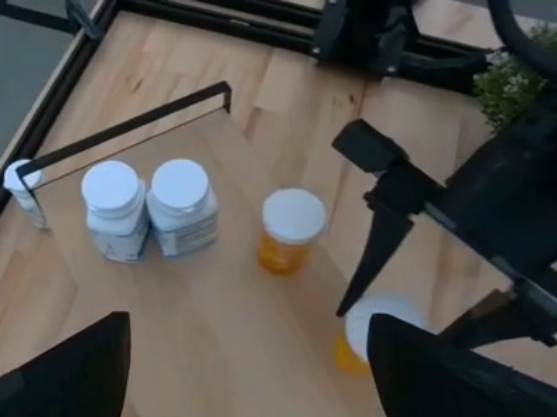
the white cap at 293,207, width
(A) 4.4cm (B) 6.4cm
A

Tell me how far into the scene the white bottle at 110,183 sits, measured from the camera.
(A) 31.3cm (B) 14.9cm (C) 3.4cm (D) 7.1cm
A

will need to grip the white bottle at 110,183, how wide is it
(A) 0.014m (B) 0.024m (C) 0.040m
C

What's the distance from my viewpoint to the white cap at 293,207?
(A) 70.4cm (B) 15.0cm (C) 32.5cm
C

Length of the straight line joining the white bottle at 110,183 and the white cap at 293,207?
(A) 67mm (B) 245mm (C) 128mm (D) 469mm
C

